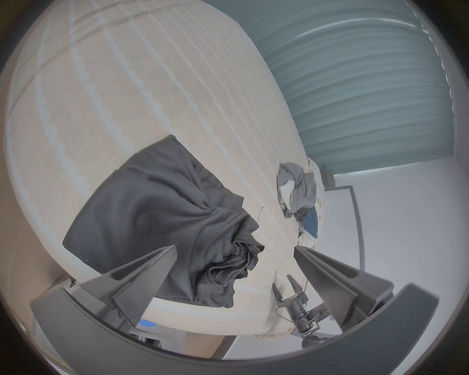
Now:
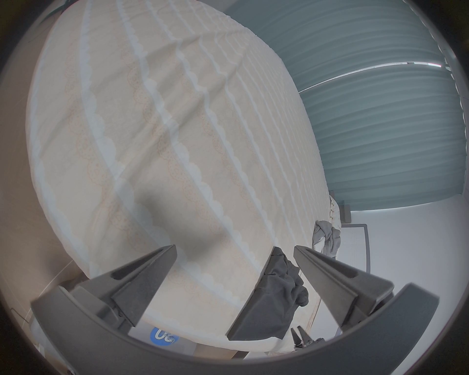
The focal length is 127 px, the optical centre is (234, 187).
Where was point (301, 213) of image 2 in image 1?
[241, 132]
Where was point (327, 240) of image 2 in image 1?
[298, 183]
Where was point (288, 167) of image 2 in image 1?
[209, 76]
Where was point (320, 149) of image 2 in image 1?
[293, 110]
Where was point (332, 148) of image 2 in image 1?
[305, 107]
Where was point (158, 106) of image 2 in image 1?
out of view
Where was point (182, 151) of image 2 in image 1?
out of view
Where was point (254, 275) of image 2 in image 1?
[118, 158]
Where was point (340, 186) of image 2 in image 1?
[320, 148]
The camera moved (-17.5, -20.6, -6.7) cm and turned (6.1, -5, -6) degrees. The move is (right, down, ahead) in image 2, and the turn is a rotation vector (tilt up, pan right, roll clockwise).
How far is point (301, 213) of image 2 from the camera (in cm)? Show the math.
Same point in image 1: (241, 132)
Lens distortion: too large to triangulate
Depth ≈ 42.0 cm
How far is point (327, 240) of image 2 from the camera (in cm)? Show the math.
Same point in image 1: (298, 183)
Lens distortion: too large to triangulate
Depth ≈ 53.6 cm
